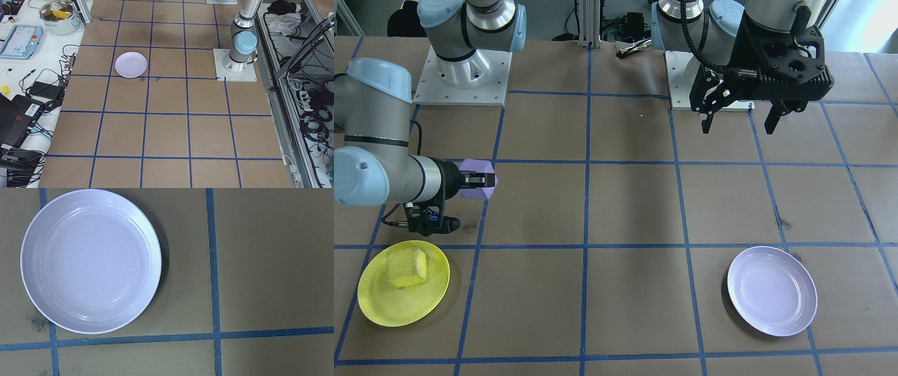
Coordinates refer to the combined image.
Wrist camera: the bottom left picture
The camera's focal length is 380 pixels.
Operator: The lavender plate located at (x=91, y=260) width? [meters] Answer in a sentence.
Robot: The real-world width of the lavender plate located at (x=91, y=260) is close to 0.197 meters.
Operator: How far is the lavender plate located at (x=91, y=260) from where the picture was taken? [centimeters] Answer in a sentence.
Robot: The lavender plate located at (x=91, y=260) has a depth from the camera of 53.8 centimeters.
